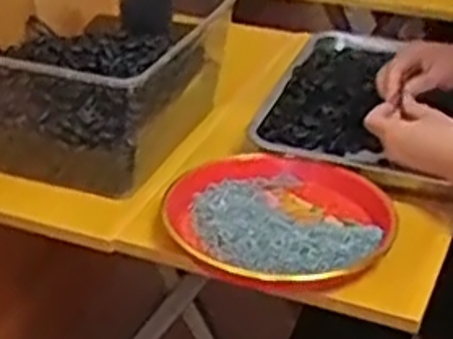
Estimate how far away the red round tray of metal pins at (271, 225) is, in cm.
90.2
